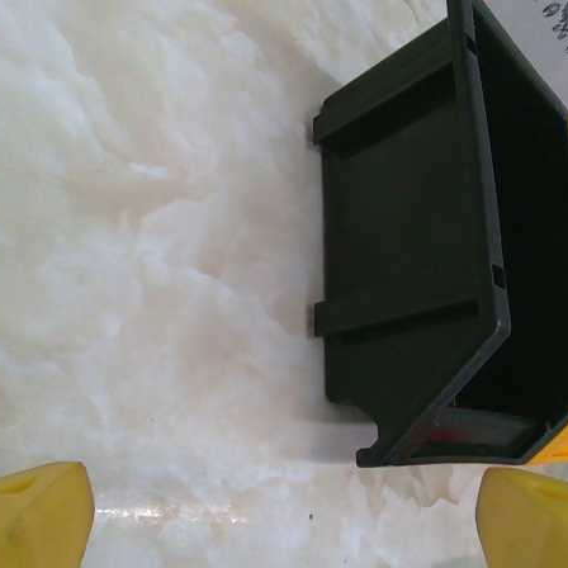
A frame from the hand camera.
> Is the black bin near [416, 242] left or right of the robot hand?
right
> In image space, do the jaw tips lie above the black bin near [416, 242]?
no
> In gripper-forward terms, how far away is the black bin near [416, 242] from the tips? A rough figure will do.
0.10 m
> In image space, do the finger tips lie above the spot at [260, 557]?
yes
